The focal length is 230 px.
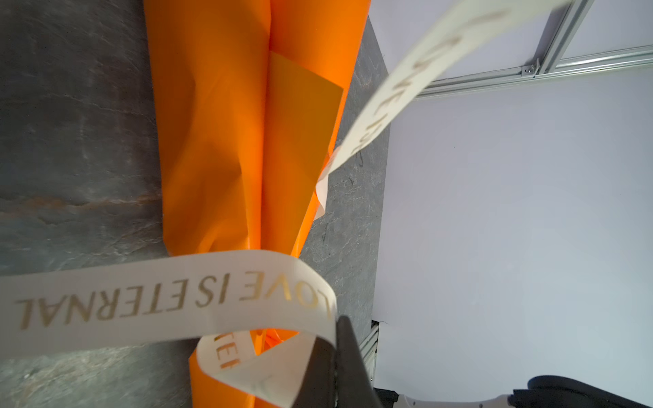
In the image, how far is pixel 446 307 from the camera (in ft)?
2.197

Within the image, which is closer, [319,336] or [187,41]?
[319,336]

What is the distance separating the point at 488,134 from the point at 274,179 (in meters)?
0.735

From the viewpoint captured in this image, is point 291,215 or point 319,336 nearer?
point 319,336

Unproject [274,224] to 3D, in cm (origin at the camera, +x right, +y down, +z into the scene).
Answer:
(-3.7, 1.5, 15.4)

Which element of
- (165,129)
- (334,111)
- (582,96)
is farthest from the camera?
(582,96)

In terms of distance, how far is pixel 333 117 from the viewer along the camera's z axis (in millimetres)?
115

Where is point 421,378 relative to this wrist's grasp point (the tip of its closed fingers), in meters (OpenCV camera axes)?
(0.272, 0.442, 0.588)

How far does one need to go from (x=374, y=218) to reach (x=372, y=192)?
0.076m

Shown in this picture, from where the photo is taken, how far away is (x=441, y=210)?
0.701m

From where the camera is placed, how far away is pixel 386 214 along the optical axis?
770 millimetres

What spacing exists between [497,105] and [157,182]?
824mm

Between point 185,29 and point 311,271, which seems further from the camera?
point 185,29

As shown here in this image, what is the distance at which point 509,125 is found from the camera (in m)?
0.646

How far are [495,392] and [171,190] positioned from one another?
852mm

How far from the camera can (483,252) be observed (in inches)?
25.35

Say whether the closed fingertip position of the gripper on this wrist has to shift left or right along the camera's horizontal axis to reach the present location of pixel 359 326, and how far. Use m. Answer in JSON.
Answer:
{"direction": "right", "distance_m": 0.072}

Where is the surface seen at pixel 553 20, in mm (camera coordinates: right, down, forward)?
(487, -367, 499)

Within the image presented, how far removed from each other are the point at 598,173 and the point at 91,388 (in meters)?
0.912

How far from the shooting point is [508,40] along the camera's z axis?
22.10 inches

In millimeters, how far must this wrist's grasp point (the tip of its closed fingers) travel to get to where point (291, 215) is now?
72

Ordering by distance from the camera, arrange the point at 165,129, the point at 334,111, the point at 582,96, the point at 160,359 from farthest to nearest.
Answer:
the point at 582,96
the point at 160,359
the point at 165,129
the point at 334,111

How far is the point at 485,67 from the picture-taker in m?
0.649

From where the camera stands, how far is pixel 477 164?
2.205 ft

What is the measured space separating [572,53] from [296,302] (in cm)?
86.2

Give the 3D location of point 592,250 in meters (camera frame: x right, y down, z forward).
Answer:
(0.626, 0.112, 0.547)

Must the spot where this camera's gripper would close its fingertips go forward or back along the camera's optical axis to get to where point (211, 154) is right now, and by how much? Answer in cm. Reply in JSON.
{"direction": "forward", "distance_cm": 3.7}
